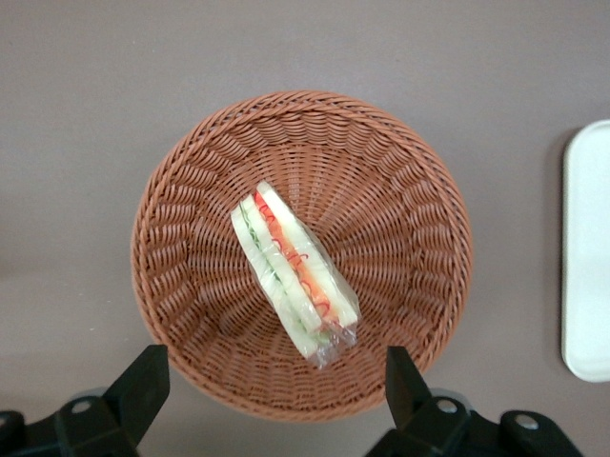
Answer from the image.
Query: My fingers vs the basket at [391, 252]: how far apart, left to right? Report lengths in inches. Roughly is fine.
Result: 4 inches right
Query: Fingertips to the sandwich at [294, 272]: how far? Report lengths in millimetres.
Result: around 111 millimetres
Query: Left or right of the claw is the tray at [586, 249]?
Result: right
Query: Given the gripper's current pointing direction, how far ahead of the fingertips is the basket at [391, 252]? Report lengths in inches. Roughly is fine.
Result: around 8 inches
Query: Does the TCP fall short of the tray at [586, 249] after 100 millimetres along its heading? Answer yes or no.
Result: yes
